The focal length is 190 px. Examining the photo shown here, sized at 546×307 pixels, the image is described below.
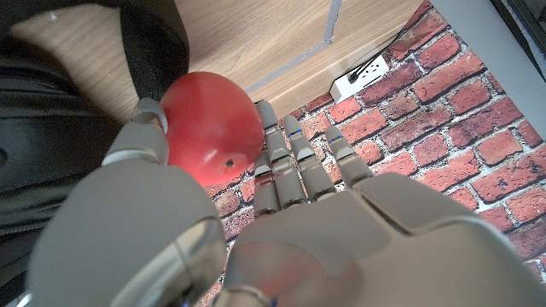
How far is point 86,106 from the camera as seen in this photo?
0.160 m

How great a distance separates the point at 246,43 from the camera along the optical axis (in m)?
0.237

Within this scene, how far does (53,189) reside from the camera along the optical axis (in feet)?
0.406

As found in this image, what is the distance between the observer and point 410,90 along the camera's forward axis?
53.5 cm

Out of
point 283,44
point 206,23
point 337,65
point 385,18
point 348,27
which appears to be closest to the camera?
point 206,23

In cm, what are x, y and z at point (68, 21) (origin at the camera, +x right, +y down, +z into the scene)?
(-14.1, -8.9, 13.4)

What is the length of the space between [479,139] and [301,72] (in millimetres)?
494

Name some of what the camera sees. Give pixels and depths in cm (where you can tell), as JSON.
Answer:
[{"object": "ball", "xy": [209, 124]}, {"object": "backpack", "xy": [51, 111], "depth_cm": 13.2}]

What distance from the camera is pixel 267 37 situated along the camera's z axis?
0.810 feet

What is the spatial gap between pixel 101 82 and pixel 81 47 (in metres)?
0.041

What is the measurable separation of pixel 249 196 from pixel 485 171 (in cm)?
61.5

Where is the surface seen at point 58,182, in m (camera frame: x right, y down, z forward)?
(-0.142, 0.015, 0.128)

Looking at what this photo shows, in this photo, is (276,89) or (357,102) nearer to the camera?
(276,89)

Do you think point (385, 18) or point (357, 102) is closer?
point (385, 18)

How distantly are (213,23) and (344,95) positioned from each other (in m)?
0.441

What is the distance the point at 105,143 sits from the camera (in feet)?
0.544

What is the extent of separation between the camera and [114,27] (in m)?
0.152

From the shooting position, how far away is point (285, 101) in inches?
18.79
